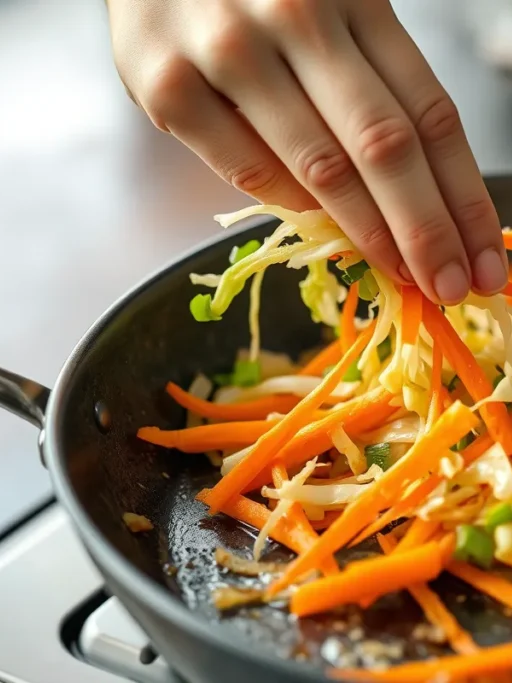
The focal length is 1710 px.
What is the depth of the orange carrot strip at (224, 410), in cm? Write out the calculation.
Edge pixels: (165, 388), (298, 401)
Actual size ≈ 4.1 cm
Size in pixels = √((298 − 165)² + (401 − 388)²) = 134 px
Distance from the camera = focal length × actual size / size in pixels = 1710 × 4.1 / 134 = 52.3 cm
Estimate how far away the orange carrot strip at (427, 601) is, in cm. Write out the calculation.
Edge pixels: (378, 535), (469, 652)
Actual size ≈ 3.8 cm
Size in pixels = √((469 − 378)² + (652 − 535)²) = 148 px
Distance from the camera = focal length × actual size / size in pixels = 1710 × 3.8 / 148 = 43.9 cm
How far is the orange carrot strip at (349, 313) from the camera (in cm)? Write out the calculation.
Edge pixels: (350, 285), (346, 350)
Actual size ≈ 2.0 cm
Size in pixels = √((350 − 346)² + (350 − 285)²) = 65 px
Distance from the camera = focal length × actual size / size in pixels = 1710 × 2.0 / 65 = 52.6 cm
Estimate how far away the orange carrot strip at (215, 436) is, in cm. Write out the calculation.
Edge pixels: (137, 436), (270, 428)
Actual size ≈ 3.9 cm
Size in pixels = √((270 − 137)² + (436 − 428)²) = 133 px
Distance from the camera = focal length × actual size / size in pixels = 1710 × 3.9 / 133 = 50.1 cm
